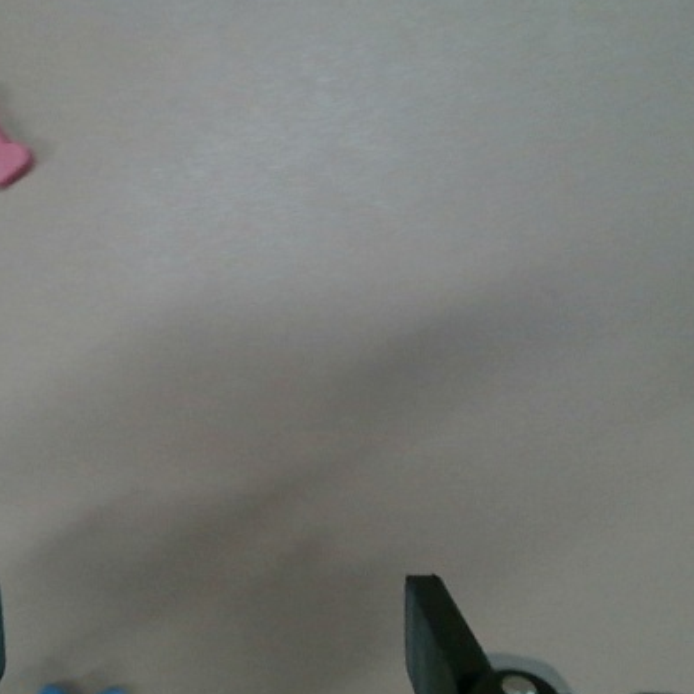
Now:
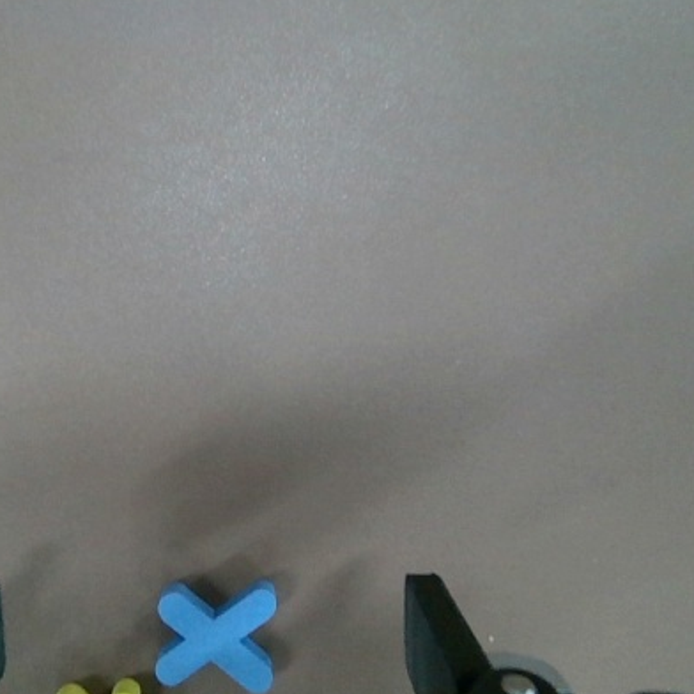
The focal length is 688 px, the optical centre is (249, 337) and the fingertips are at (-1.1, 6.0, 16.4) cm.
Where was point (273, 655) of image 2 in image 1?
out of view
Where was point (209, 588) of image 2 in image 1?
[75, 691]
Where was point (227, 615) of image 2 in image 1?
out of view
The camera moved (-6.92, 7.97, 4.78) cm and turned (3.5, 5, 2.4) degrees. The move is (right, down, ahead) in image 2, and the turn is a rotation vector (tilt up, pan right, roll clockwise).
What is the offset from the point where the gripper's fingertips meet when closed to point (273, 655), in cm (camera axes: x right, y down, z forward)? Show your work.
Same point in image 1: out of view, so can't triangulate
Depth: about 18.8 cm
Right of the camera = (x - centre x) * depth / focal length = (273 - 249) * 18.8 / 688 = 0.7 cm
Down from the camera = (y - centre y) * depth / focal length = (655 - 337) * 18.8 / 688 = 8.7 cm
From the fingertips = (right, down, depth) - fingertips = (0.7, 8.7, 18.8) - (-1.1, 6.0, 16.4) = (1.8, 2.7, 2.4) cm
Between the fingers? no
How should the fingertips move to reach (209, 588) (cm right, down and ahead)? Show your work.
Same point in image 1: (75, 691)
Lens distortion: small
Without the rotation = (75, 691) rotated by (-3.5, -5, -2.4) degrees = (19, 765)
Parallax in x = 19 - 209 = -190 px
Pixels from centre = 19 - 249 = -230 px
Depth = (focal length * move right - pixels from centre * move ahead) / parallax = (688 * (-6.92) - (-230) * 4.78) / (-190) = (-4760.96 - (-1099.4)) / (-190) = -3661.56 / (-190) = 19.3 cm
Right of the camera = (x - centre x) * depth / focal length = (209 - 249) * 19.3 / 688 = -1.1 cm
Down from the camera = (y - centre y) * depth / focal length = (588 - 337) * 19.3 / 688 = 7.0 cm
From the fingertips = (right, down, depth) - fingertips = (-1.1, 7.0, 19.3) - (-1.1, 6.0, 16.4) = (0.0, 1.0, 2.9) cm
Between the fingers? no
